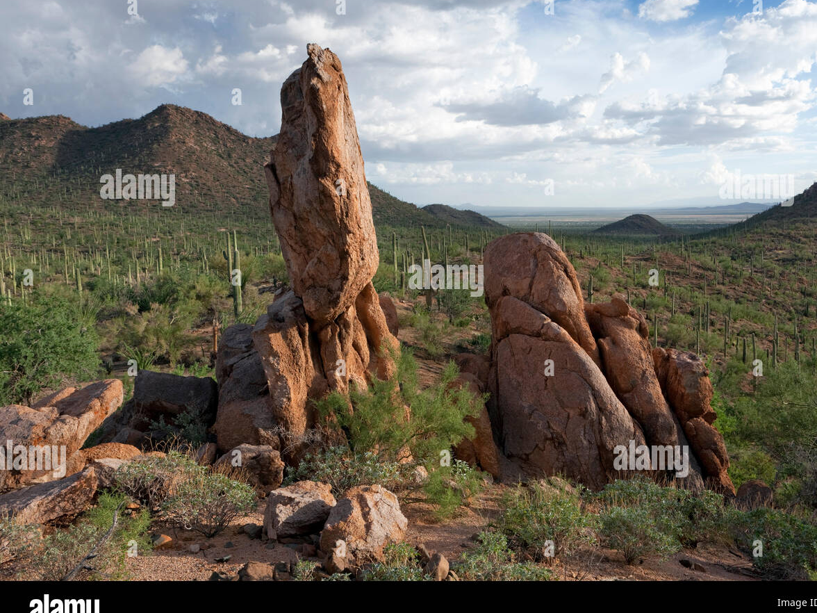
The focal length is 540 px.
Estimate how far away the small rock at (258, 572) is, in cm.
519.9
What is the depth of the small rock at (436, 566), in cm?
539.8
